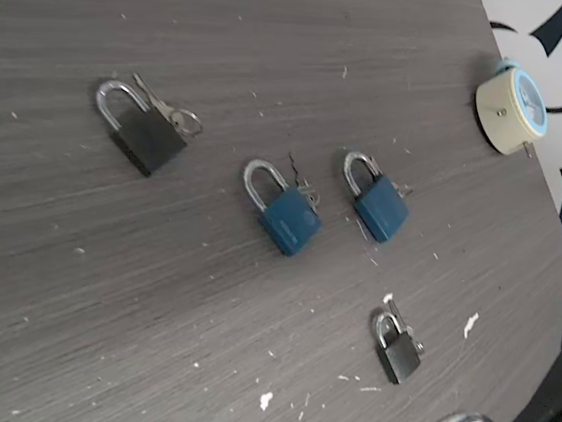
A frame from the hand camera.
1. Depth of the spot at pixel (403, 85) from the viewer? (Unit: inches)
20.2 inches
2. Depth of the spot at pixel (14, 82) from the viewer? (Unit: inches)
12.0 inches
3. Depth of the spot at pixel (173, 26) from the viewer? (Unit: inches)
14.8 inches
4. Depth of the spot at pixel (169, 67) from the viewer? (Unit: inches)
14.3 inches
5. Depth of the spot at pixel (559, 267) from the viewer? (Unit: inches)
23.7 inches
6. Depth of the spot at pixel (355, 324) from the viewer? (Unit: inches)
15.0 inches
